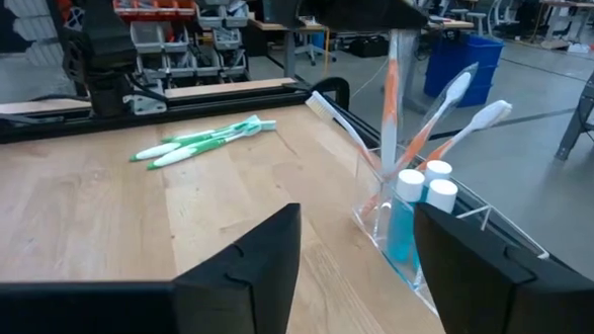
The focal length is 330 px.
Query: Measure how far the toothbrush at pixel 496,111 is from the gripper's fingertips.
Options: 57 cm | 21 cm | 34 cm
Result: 21 cm
